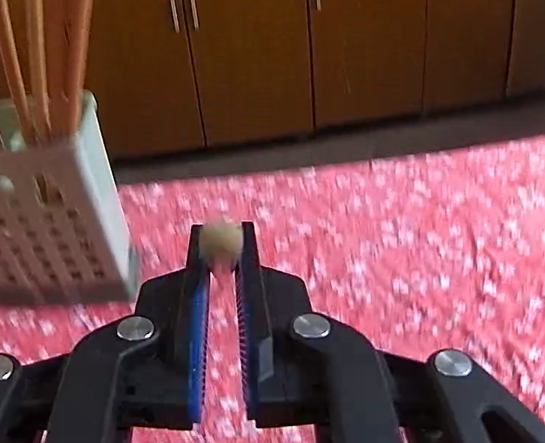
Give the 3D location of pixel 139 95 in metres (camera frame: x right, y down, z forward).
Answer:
(-0.443, -0.411, 1.437)

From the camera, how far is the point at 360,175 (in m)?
0.443

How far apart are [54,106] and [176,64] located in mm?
1267

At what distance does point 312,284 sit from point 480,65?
1.574 meters

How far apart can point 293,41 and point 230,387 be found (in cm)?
131.5

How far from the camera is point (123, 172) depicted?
1.604 metres

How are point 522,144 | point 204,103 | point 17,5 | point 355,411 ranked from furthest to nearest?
point 204,103 > point 17,5 > point 522,144 > point 355,411

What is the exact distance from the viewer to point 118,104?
144.4 centimetres

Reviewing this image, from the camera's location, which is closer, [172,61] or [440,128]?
[172,61]

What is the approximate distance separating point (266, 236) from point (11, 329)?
0.223 m

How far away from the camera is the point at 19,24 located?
119.0cm

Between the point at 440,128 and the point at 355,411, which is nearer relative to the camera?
the point at 355,411

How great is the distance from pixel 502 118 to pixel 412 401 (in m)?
1.914

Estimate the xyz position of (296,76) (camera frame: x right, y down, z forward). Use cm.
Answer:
(8.6, -48.3, 148.7)

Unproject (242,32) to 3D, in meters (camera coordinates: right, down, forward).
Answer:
(-0.089, -0.592, 1.351)

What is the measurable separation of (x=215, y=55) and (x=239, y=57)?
78mm

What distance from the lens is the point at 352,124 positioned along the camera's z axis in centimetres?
172.8

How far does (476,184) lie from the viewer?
41.8cm

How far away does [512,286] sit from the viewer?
0.320 m

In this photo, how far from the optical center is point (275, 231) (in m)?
0.390

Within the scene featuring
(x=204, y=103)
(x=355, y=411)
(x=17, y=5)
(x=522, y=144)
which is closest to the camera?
(x=355, y=411)

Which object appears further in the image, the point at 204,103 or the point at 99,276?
the point at 204,103

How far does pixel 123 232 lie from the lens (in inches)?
12.85
